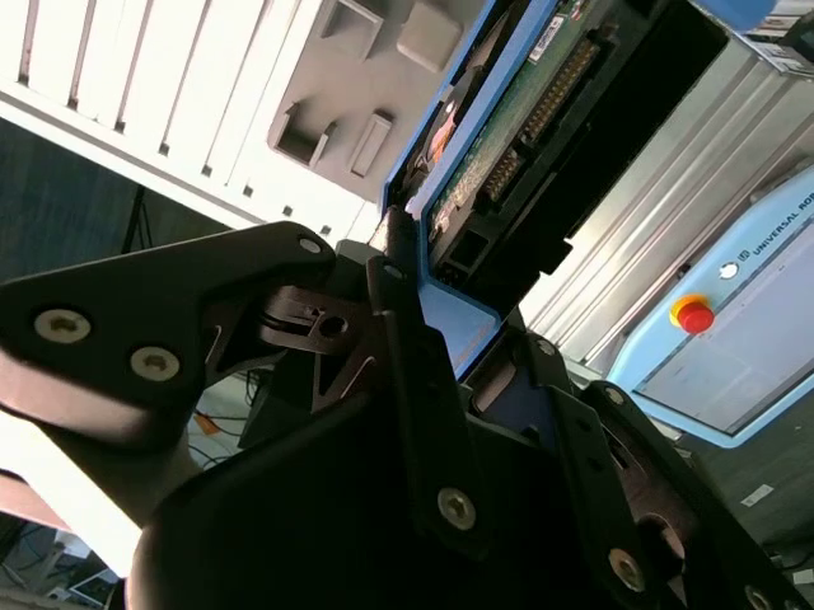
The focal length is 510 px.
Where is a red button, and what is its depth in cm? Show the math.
Pixel: (696, 317)
Edge pixels: (684, 306), (707, 328)
Apparent span = sqrt((707 - 684)**2 + (328 - 306)**2) = 32 px
True span ~ 2.9 cm
Depth = focal length * true span / apparent span = 510 * 2.9 / 32 = 46.2 cm
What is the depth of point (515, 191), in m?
0.127
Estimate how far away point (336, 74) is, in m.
0.403
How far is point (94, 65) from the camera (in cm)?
41.0
